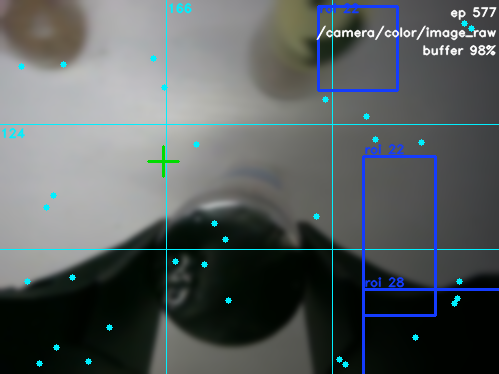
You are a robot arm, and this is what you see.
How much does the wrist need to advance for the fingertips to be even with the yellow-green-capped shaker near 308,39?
2.8 inches
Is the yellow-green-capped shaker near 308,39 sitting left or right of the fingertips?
Right
